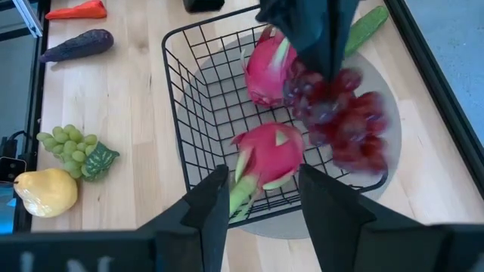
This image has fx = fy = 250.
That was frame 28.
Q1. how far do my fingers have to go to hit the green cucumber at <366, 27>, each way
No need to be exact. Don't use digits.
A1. right by eight inches, up by three inches, forward by fifteen inches

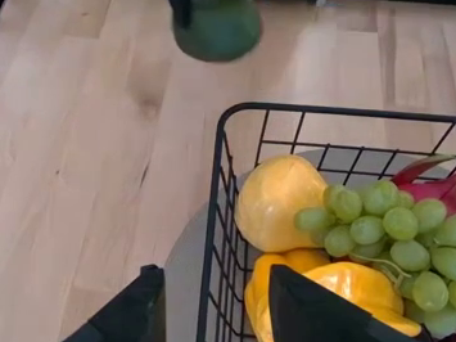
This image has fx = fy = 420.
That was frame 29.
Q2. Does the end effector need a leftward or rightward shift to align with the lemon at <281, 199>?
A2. right

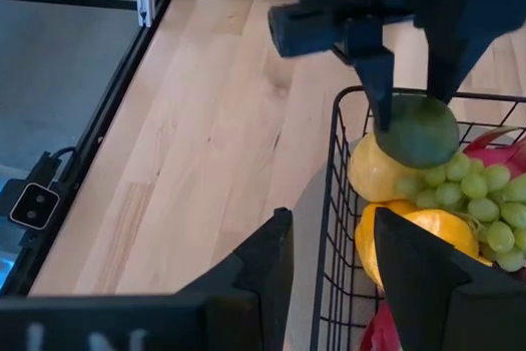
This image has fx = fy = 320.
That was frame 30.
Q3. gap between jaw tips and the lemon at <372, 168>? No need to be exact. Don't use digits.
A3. eight inches

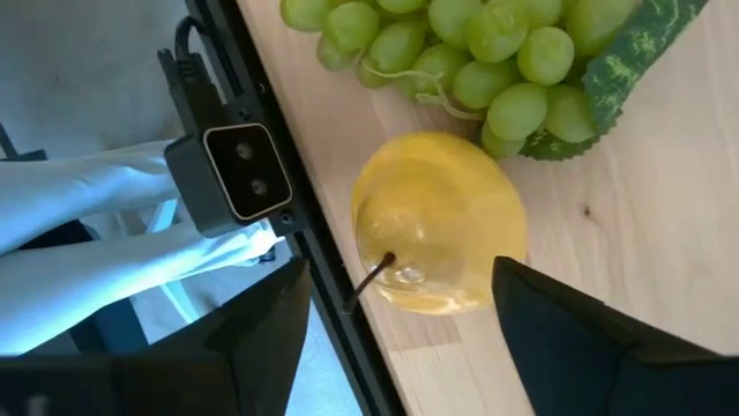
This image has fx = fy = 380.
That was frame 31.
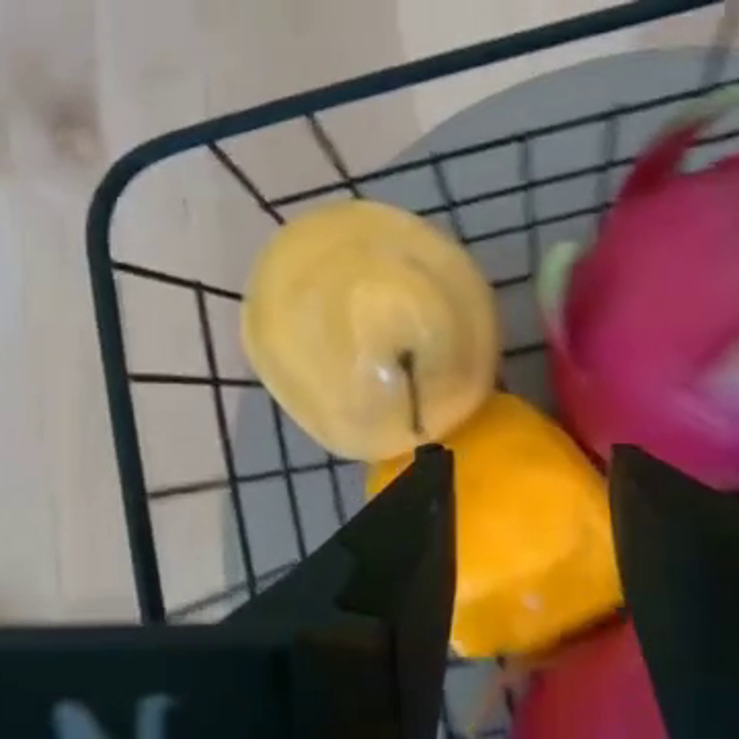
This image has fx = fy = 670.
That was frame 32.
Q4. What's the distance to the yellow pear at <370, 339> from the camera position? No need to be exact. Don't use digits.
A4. seven inches

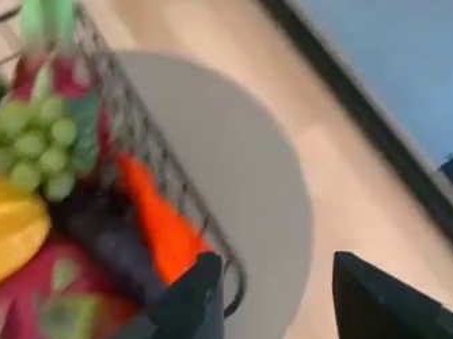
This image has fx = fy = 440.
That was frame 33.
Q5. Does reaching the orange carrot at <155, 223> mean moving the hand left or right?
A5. left

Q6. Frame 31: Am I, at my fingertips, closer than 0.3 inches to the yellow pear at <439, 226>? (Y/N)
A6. N

